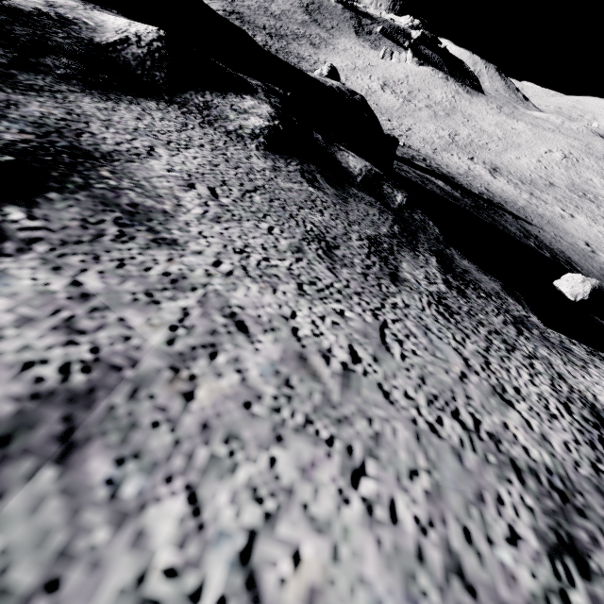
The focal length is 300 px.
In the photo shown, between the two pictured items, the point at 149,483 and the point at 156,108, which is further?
the point at 156,108

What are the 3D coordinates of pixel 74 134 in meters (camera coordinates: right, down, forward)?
(-1.05, -0.77, 1.39)

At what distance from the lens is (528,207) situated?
2528cm

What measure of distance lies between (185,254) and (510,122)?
229 feet

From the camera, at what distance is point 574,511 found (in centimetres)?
72

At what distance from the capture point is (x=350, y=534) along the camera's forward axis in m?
0.53

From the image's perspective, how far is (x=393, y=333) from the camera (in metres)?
1.07

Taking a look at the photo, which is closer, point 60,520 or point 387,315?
point 60,520

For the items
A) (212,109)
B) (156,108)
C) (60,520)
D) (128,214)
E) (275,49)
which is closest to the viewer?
(60,520)

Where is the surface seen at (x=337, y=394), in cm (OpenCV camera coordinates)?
(9, 24, 77)

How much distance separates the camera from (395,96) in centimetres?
5256

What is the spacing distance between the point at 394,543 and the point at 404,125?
167 ft

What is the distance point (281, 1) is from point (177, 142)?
10792 cm

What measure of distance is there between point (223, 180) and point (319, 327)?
1050mm

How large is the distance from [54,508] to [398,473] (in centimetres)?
61

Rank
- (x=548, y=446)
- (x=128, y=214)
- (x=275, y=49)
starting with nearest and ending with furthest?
(x=548, y=446) → (x=128, y=214) → (x=275, y=49)

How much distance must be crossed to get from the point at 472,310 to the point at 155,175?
1.65 meters

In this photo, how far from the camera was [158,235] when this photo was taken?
1.04 m

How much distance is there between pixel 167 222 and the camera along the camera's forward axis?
1117mm

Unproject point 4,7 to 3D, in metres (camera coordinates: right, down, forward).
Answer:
(-1.90, -1.89, 1.93)

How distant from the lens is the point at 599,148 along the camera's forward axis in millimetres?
47469

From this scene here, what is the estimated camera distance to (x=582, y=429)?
39.6 inches

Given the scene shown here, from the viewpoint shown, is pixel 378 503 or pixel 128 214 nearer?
pixel 378 503
